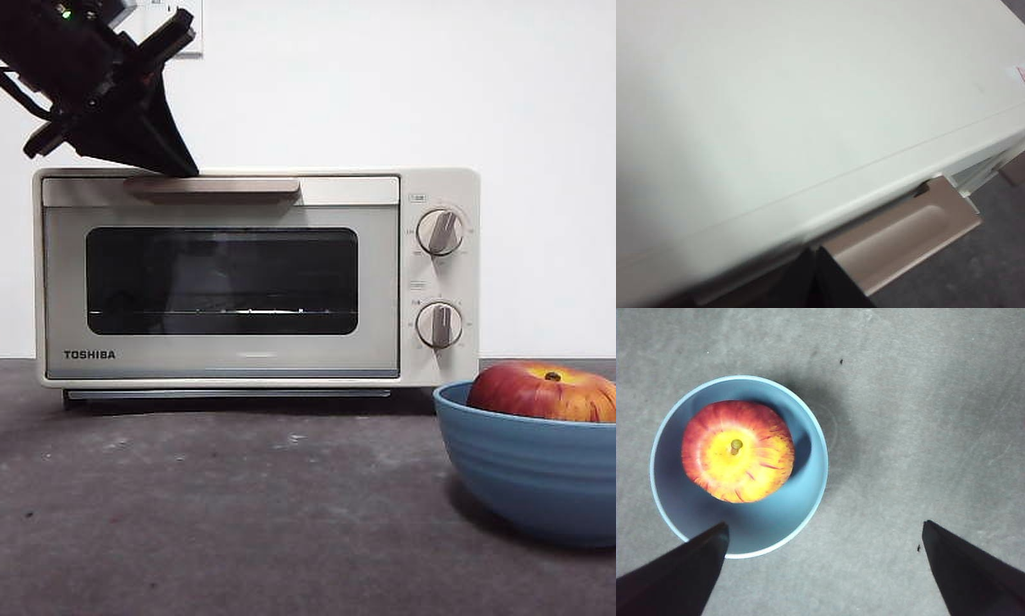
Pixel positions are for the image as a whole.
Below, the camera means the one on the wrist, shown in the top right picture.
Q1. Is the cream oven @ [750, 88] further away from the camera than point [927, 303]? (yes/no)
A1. no

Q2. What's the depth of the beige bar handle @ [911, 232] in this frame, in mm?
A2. 154 millimeters

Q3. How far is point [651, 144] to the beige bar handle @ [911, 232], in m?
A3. 0.102 meters

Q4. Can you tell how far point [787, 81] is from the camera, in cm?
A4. 16.4 centimeters

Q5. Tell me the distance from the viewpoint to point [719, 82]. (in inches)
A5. 6.0 inches

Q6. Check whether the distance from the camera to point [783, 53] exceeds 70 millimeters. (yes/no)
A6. yes

